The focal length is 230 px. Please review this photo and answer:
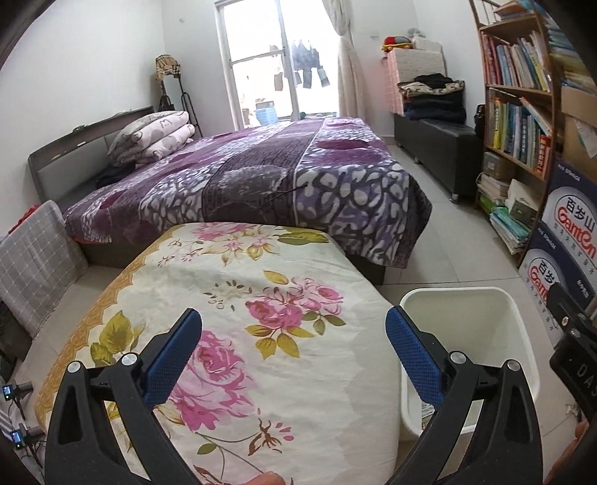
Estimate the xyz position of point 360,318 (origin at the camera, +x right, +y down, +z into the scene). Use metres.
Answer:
(0.092, 0.099, 0.296)

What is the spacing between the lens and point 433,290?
0.301m

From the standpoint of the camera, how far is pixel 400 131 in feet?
5.950

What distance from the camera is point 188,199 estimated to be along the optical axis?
60.3cm

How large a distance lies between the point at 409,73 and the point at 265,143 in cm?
149.0

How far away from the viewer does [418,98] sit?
1.235 metres

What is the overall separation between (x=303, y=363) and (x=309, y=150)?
0.639 m

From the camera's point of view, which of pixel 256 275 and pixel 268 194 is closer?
pixel 256 275

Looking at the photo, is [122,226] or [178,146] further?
[178,146]

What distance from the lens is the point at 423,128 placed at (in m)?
1.214

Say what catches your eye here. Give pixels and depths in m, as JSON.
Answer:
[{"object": "purple-covered bed", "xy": [268, 178], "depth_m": 0.551}]

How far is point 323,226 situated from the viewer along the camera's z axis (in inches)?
21.07

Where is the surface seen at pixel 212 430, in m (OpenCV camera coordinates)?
(-0.093, 0.211, 0.188)

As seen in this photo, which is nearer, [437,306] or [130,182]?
[437,306]

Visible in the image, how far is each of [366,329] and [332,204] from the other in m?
0.309

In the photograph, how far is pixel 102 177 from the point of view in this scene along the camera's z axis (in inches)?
49.05

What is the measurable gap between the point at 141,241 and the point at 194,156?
2.019 ft

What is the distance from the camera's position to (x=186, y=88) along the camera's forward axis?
2097 mm
